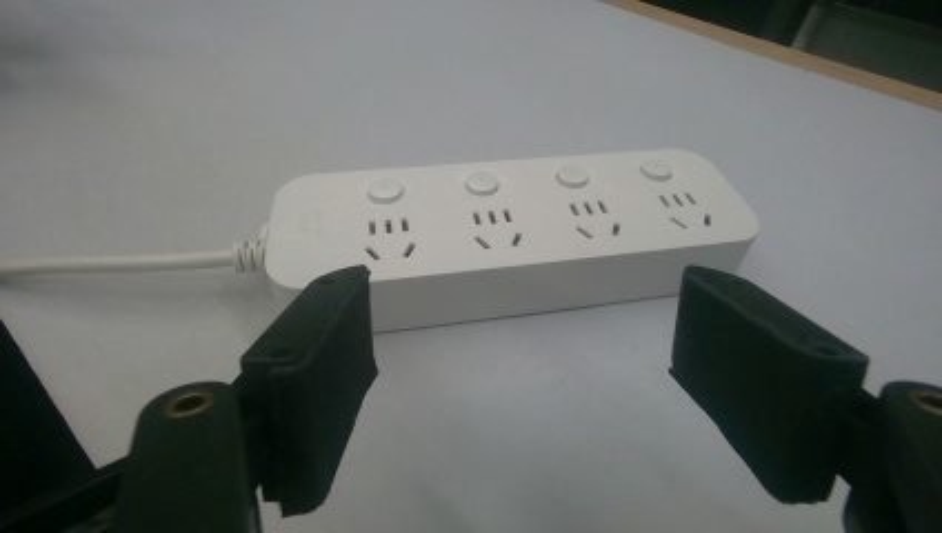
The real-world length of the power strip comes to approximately 196 mm.
